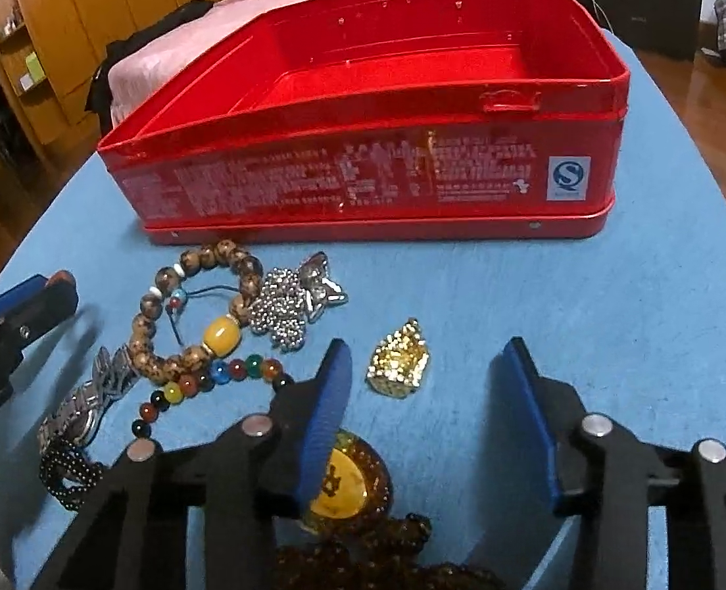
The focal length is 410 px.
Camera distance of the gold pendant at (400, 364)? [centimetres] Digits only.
13

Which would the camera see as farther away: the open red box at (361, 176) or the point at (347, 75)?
point at (347, 75)

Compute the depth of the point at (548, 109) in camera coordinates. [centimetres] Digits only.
11

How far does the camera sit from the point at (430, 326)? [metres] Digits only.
0.14

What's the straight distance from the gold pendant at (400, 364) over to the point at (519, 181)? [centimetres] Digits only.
8

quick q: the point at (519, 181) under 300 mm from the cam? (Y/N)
Y

